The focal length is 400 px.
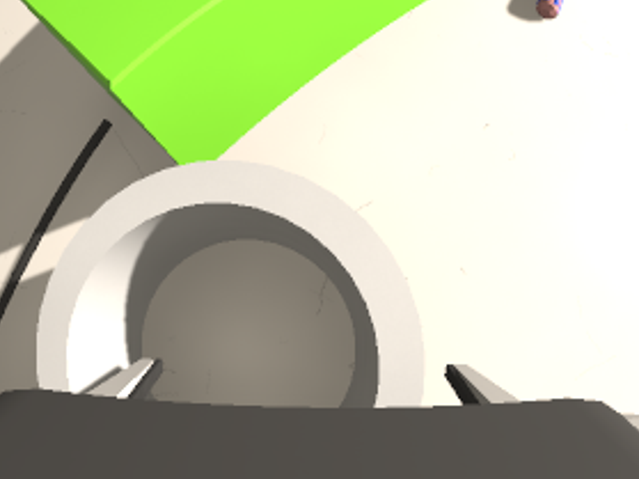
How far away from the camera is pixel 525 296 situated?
13.5 centimetres

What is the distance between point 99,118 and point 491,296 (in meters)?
0.17

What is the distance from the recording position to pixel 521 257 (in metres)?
0.14

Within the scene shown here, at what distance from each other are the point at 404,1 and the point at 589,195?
0.11 m

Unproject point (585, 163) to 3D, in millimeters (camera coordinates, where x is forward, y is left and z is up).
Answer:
(146, -113, 37)

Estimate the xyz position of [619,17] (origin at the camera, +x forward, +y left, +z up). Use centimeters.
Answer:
(16.6, -17.2, 13.9)

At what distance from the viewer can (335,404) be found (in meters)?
0.13

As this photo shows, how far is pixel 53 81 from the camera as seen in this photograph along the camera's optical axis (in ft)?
0.49

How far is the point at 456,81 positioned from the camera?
0.15 m

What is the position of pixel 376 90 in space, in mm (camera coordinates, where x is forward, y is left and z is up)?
(148, -22, 58)

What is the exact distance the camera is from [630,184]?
146 millimetres

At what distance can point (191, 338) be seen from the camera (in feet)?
0.43

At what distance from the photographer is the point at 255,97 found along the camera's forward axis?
12.7 centimetres

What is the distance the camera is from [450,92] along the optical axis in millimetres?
149

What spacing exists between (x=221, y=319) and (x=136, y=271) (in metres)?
0.04
